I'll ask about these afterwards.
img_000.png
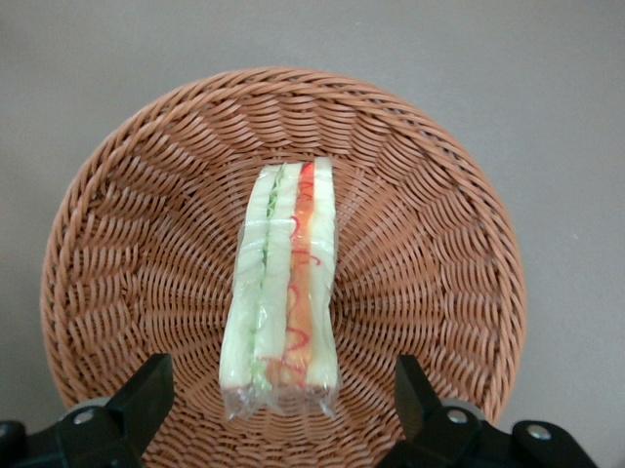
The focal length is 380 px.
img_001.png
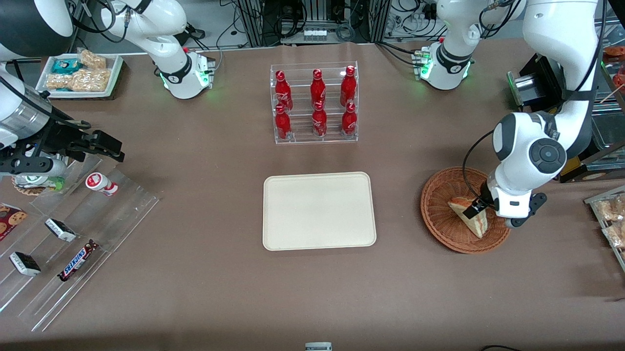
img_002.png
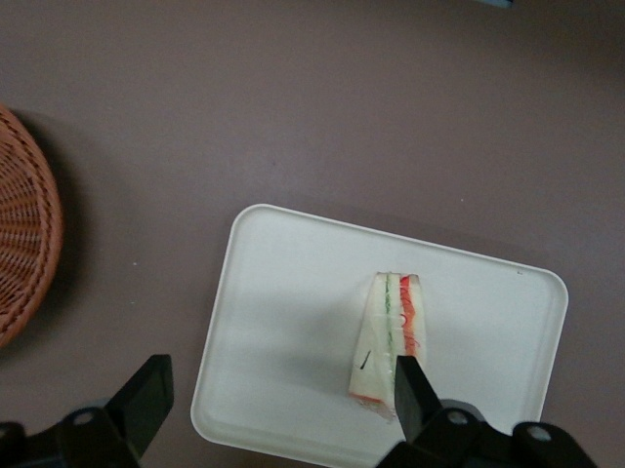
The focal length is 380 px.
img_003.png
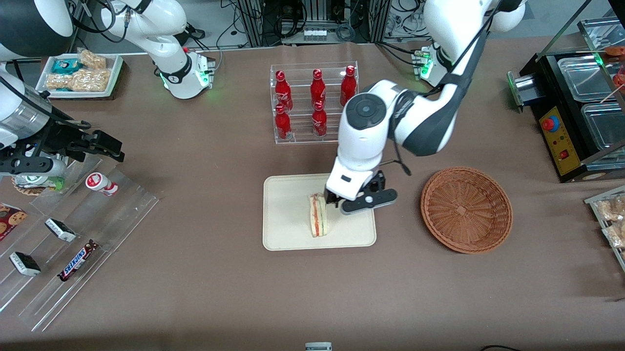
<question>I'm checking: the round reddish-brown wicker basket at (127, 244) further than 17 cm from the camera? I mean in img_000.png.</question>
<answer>yep</answer>
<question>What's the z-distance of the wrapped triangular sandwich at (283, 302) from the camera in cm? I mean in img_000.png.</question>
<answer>roughly 17 cm</answer>
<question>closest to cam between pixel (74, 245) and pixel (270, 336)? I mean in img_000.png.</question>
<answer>pixel (270, 336)</answer>
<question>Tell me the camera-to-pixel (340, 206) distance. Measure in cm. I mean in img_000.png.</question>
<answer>roughly 26 cm</answer>
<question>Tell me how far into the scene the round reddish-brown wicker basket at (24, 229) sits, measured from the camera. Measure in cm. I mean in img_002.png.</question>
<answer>roughly 39 cm</answer>
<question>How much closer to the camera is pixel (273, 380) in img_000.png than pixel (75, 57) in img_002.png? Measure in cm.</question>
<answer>25 cm</answer>
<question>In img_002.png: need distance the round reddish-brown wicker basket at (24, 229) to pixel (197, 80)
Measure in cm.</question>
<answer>roughly 24 cm</answer>
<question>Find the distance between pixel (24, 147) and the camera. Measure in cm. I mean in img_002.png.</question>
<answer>roughly 36 cm</answer>
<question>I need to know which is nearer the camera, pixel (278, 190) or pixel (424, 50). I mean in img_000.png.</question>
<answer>pixel (278, 190)</answer>
